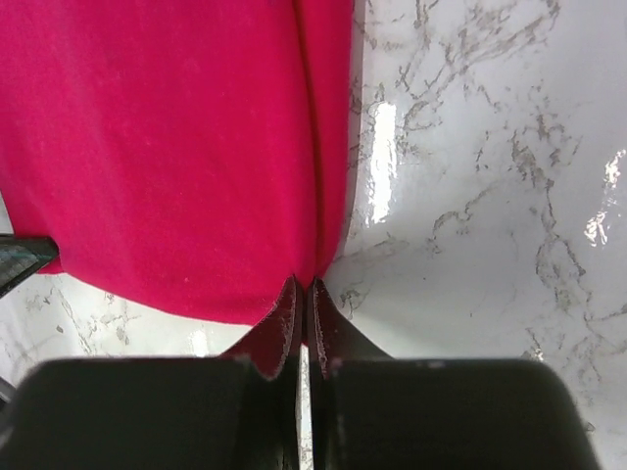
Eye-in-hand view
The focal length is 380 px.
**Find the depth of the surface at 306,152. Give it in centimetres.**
12.7

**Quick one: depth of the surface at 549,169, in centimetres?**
10.0

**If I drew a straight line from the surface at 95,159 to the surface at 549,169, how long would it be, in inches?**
7.5

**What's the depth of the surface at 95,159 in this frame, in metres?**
0.187

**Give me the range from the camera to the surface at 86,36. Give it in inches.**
6.2

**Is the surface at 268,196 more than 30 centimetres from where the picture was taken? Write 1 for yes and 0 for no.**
0

